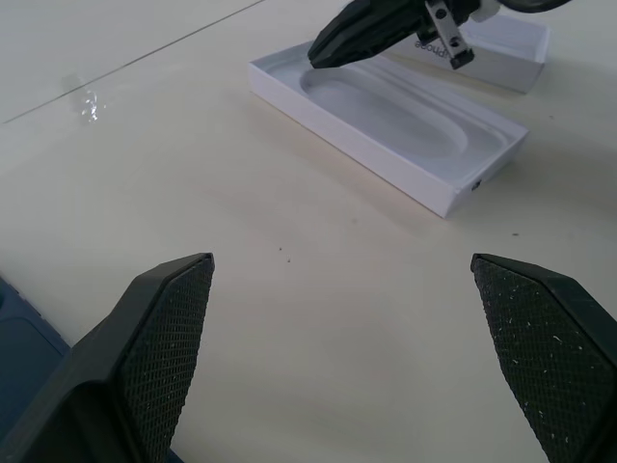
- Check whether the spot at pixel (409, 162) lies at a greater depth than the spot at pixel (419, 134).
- No.
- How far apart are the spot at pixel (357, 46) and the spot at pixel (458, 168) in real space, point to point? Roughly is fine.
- 104 millimetres.
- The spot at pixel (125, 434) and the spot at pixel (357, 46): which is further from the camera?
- The spot at pixel (357, 46).
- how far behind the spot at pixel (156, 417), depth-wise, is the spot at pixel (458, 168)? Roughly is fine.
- 161 millimetres.
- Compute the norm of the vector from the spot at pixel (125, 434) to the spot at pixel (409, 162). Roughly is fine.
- 184 millimetres.
